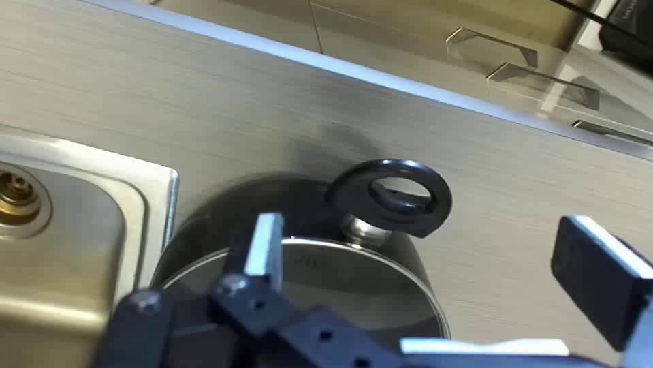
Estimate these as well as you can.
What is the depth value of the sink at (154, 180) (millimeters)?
436 mm from the camera.
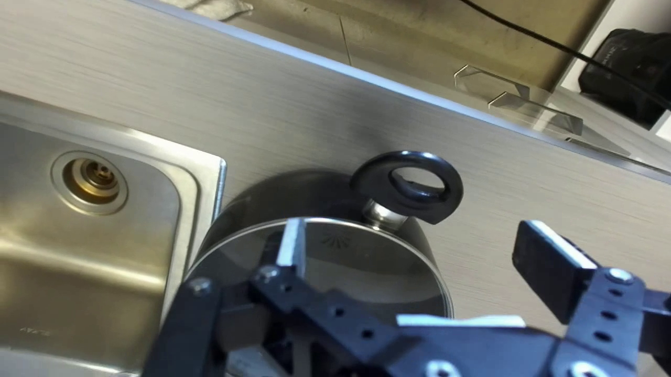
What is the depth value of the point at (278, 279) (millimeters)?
113 mm from the camera.
